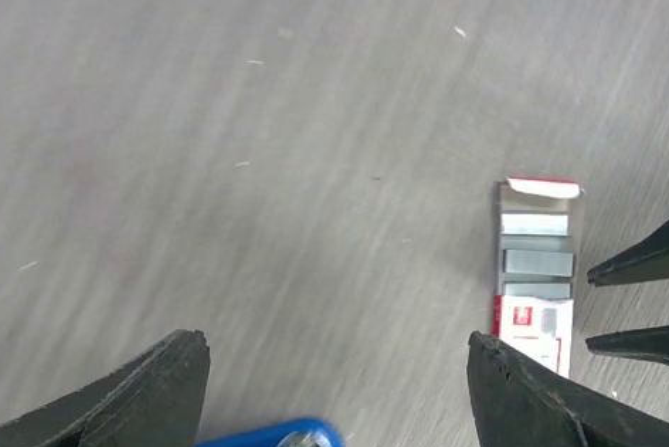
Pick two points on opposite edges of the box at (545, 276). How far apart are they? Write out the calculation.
True size ≈ 4.0 cm
Edge pixels: (496, 274), (573, 278)
Size in the image = √((573 − 496)² + (278 − 274)²) = 77 px
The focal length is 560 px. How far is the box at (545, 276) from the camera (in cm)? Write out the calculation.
Distance from the camera = focal length × true size ÷ size in the image = 560 × 4.0 ÷ 77 = 29.1 cm
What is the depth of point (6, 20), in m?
0.27
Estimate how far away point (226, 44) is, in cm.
28.2
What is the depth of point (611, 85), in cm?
29.8
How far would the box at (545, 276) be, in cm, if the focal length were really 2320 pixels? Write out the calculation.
Distance from the camera = focal length × true size ÷ size in the image = 2320 × 4.0 ÷ 77 = 120.5 cm
